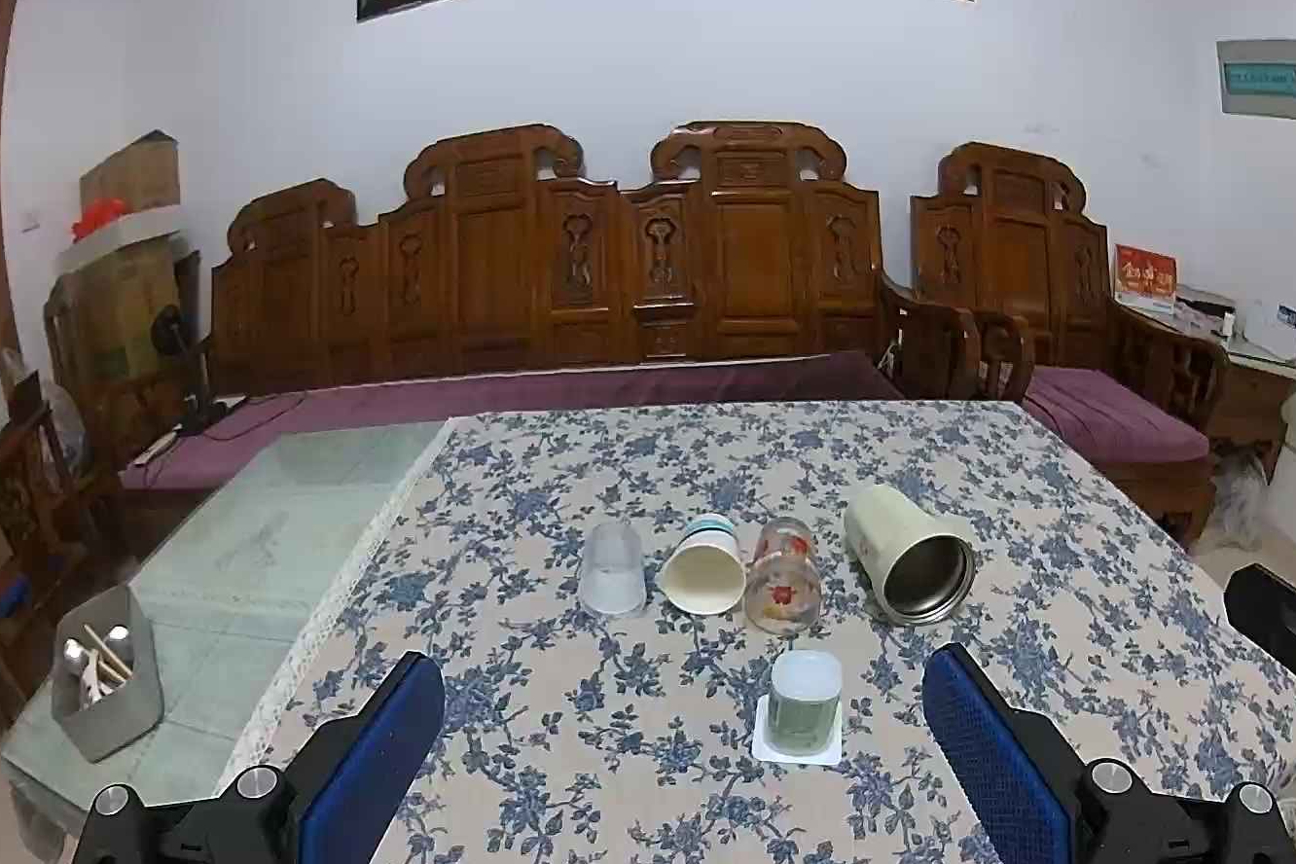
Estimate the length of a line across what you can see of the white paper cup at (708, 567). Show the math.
Real size ≈ 7.1 cm
Opposite edges: (674, 546), (743, 590)
Apparent size = √((743 - 674)² + (590 - 546)²) = 82 px
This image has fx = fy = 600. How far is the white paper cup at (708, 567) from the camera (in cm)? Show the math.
Depth = focal length × real size / apparent size = 600 × 7.1 / 82 = 52.0 cm
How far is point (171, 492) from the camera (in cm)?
102.4
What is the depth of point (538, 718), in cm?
41.4
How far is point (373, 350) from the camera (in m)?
1.56
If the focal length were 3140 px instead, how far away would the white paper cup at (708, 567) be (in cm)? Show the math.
Depth = focal length × real size / apparent size = 3140 × 7.1 / 82 = 271.9 cm
